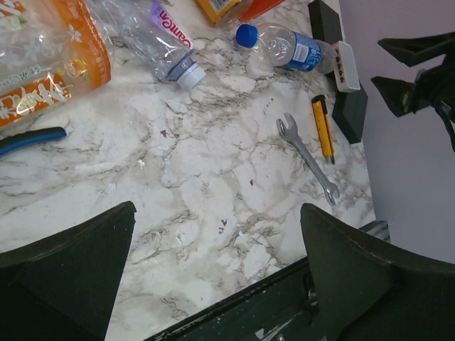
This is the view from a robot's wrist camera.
<question>To put the orange bottle @ x=257, y=11 at the steel wrench @ x=289, y=134, which way in the frame must it move? Answer with up or down.</question>
<answer>Down.</answer>
<question>Name the horizontal direction in the image that the steel wrench @ x=289, y=134 should be moved to align with the gripper.</question>
<answer>Left.</answer>
<question>For avoiding the orange bottle @ x=257, y=11, which lateral direction is correct for the gripper?</question>
<answer>Left.</answer>
